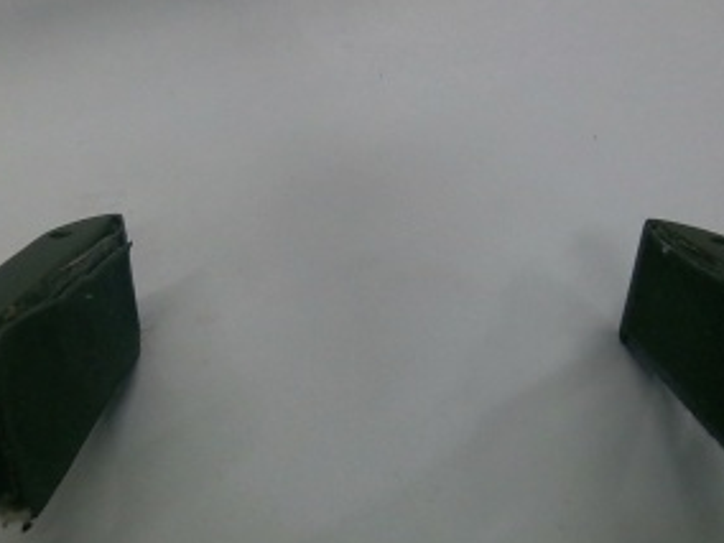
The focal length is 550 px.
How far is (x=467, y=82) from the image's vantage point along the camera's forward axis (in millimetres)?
140

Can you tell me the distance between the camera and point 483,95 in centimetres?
13.7

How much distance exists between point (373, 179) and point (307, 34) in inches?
2.11

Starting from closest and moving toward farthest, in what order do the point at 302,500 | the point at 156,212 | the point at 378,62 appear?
the point at 302,500 < the point at 156,212 < the point at 378,62

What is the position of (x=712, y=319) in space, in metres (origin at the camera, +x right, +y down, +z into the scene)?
(0.046, 0.006, 0.074)

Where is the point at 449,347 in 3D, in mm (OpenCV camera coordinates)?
(16, 14, 100)

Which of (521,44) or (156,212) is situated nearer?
(156,212)

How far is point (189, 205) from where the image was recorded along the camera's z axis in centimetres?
11.4

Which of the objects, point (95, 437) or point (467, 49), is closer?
point (95, 437)

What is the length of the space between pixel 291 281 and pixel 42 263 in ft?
0.148

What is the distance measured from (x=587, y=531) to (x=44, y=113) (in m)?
0.139

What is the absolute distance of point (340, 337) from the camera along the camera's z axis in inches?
3.96

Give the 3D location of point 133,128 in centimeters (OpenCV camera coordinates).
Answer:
(-5.3, -3.3, 12.5)

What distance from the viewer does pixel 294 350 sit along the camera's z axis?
0.099m

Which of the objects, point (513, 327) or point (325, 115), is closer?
point (513, 327)

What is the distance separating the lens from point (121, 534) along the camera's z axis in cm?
8.2

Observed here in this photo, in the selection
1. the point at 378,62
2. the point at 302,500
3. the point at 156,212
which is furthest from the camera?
the point at 378,62

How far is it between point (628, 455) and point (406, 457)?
0.119 feet

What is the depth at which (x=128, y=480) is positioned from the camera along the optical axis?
0.283 ft

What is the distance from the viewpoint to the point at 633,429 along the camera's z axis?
9.5 cm

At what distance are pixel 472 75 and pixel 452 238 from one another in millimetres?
53

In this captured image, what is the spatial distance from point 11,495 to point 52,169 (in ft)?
0.257

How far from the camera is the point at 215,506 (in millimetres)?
85
